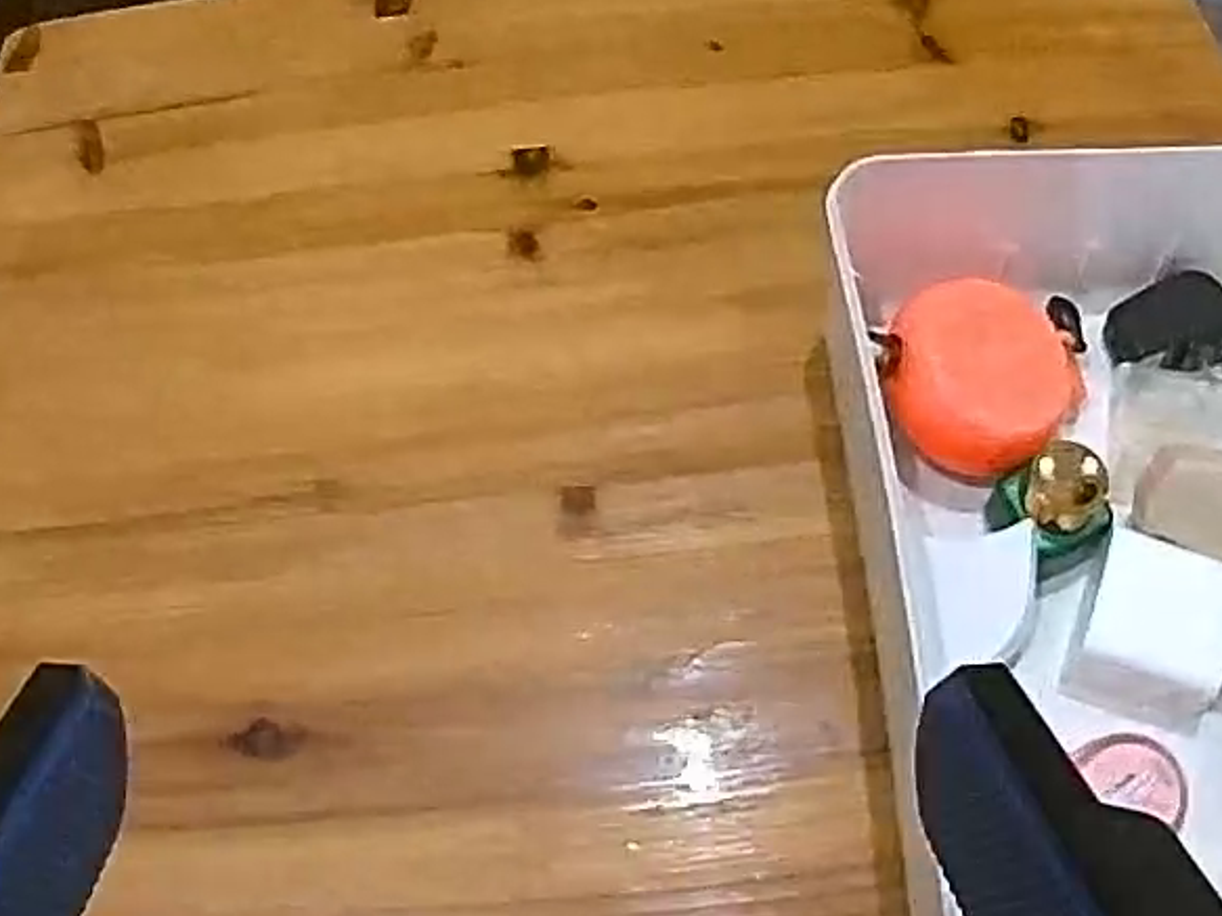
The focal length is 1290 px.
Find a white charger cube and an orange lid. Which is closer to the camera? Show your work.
White charger cube: pixel (1158, 625), depth ≈ 39.8 cm
Orange lid: pixel (979, 378), depth ≈ 44.5 cm
Compare the depths: 39.8 < 44.5
Closer: white charger cube
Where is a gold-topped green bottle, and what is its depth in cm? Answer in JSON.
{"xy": [1057, 504], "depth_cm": 41.9}
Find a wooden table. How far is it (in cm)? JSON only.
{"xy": [361, 541], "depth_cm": 48.4}
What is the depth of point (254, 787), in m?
0.43
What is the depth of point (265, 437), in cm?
51.3
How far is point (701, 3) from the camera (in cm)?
63.8
